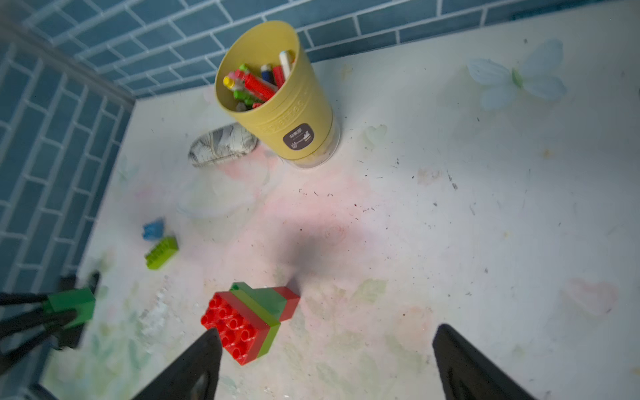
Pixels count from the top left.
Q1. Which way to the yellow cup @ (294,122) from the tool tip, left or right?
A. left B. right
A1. A

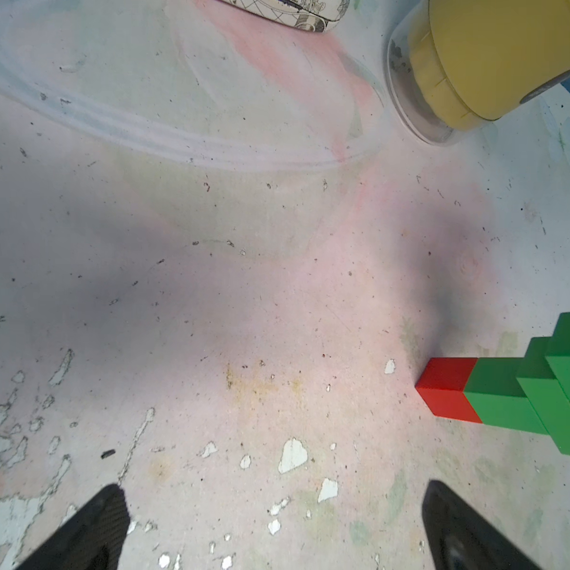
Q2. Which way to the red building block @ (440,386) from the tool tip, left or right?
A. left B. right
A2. B

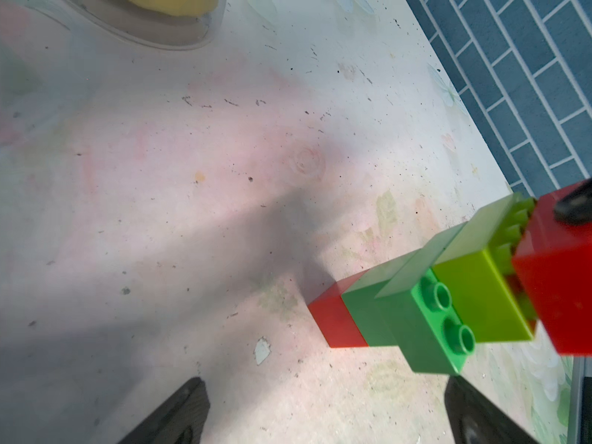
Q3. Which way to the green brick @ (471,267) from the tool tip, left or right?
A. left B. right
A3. B

